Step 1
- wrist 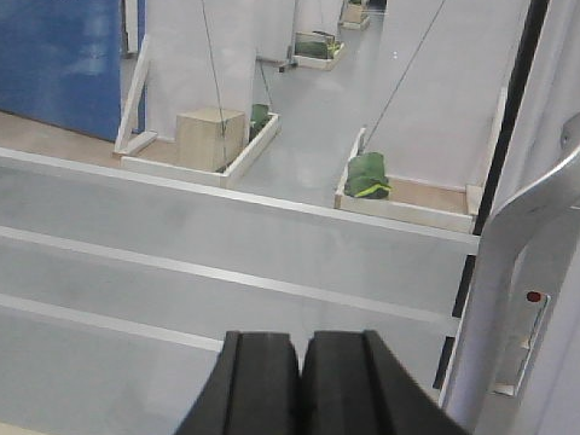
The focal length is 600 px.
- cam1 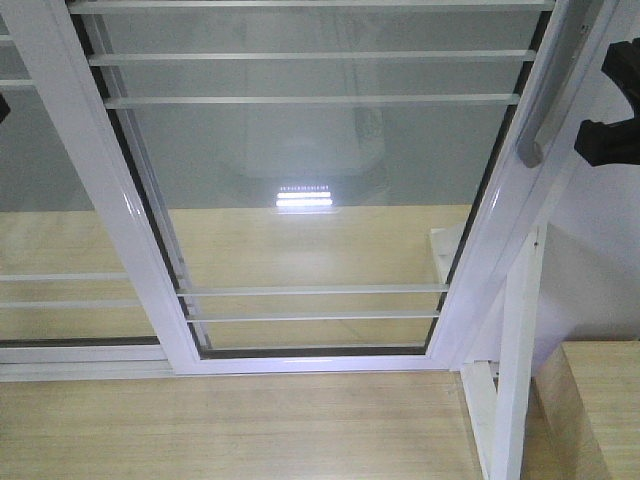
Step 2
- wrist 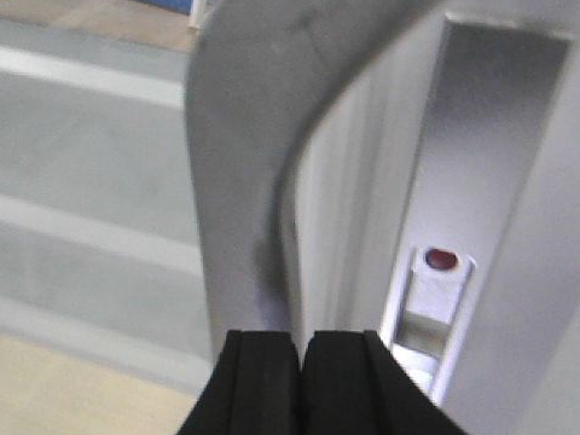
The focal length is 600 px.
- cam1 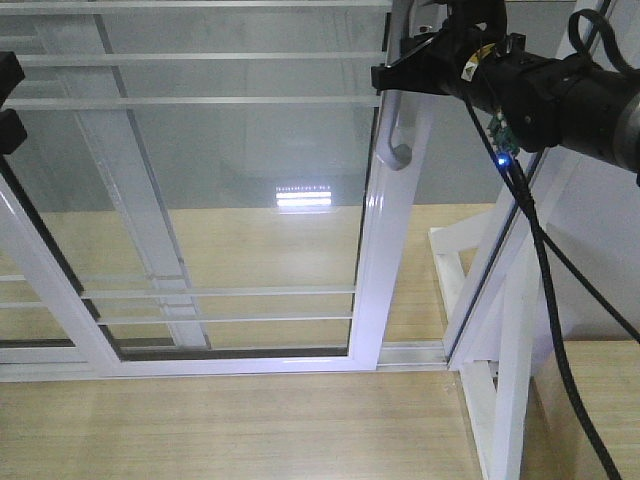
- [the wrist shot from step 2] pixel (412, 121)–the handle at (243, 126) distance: 8.8 centimeters
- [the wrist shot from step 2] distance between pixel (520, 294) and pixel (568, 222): 3.8 centimeters
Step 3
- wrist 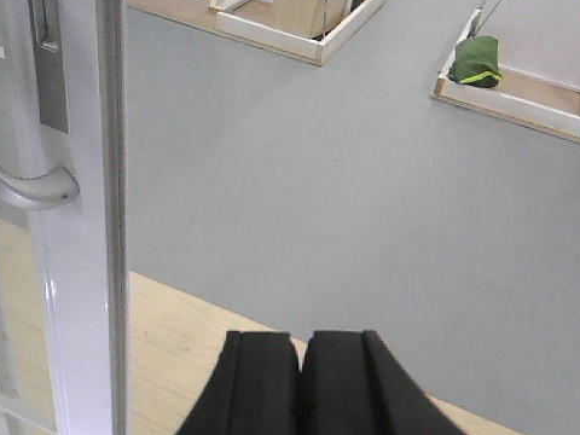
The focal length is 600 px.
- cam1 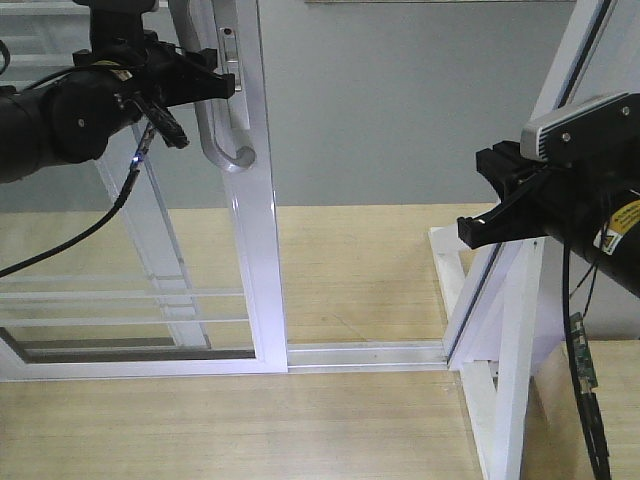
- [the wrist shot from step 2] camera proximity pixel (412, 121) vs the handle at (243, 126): the handle at (243, 126)
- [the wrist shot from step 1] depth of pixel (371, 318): 45.1 centimeters
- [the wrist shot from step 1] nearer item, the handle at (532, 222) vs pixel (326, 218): the handle at (532, 222)
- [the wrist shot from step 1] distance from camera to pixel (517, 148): 36.9 centimeters
